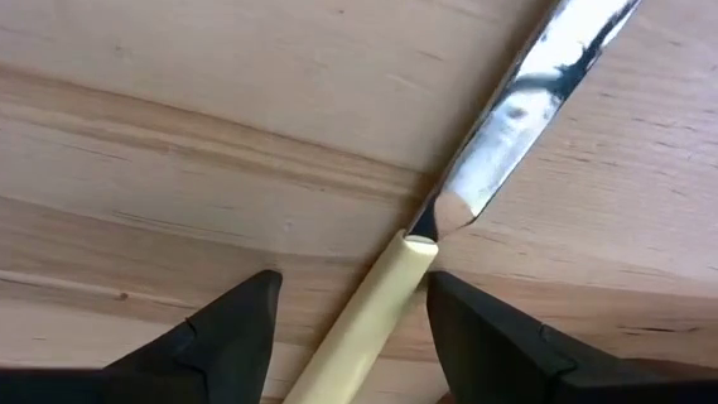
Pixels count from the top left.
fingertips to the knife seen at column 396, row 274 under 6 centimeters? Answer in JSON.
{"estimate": true}
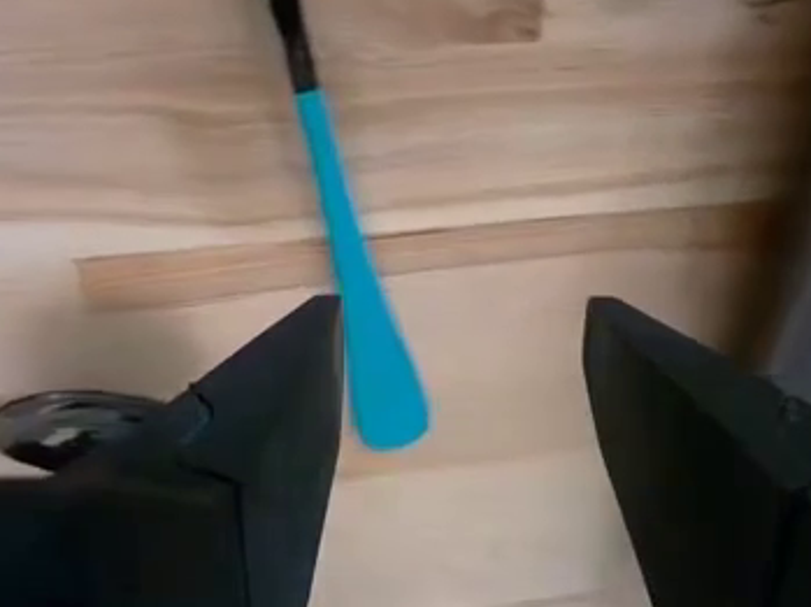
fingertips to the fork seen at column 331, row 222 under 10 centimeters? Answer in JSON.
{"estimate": true}
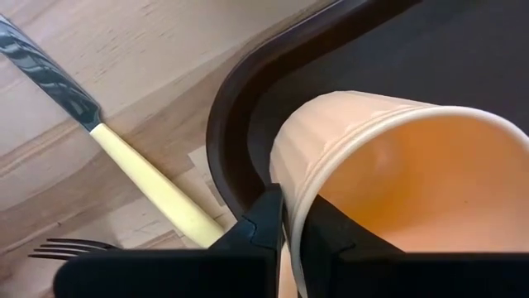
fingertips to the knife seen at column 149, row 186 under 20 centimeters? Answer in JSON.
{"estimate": true}
